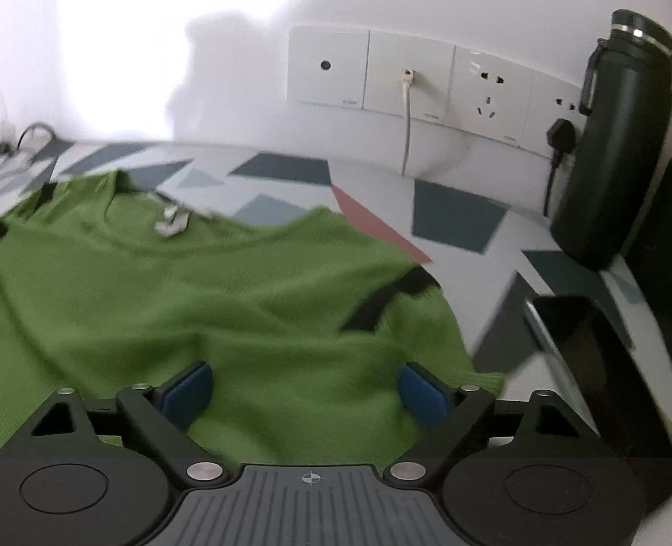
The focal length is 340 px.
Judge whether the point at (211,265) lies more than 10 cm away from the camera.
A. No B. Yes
B. Yes

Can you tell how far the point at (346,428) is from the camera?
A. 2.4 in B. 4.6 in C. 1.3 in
B. 4.6 in

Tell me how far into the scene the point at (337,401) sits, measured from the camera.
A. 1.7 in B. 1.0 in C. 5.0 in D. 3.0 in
C. 5.0 in

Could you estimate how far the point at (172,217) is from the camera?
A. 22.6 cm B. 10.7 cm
A. 22.6 cm

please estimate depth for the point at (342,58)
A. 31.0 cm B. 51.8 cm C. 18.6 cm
A. 31.0 cm

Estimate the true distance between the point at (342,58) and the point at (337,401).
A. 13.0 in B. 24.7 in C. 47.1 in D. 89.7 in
A. 13.0 in

